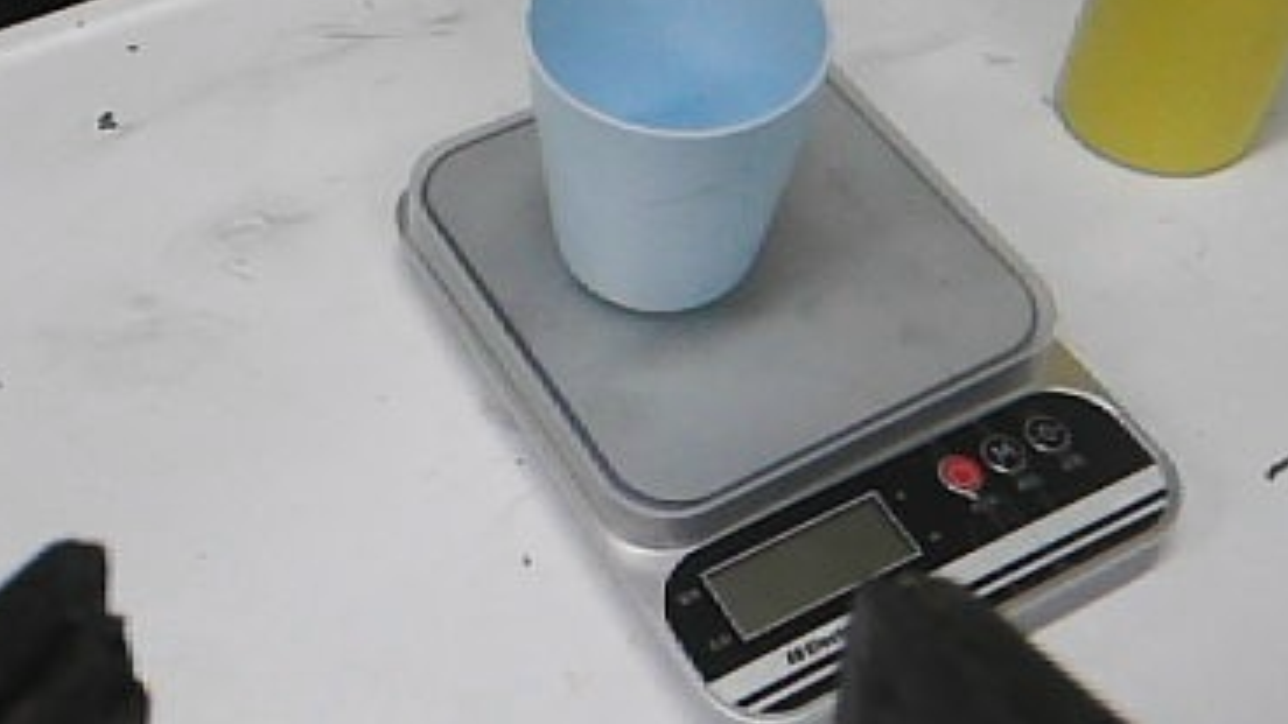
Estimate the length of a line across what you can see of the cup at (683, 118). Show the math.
True size ≈ 6.4 cm
Edges: (537, 118), (806, 118)
Size in pixels = 806 - 537 = 269 px
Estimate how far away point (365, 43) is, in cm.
58.9
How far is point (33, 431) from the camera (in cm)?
48.5
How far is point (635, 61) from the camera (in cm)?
45.5
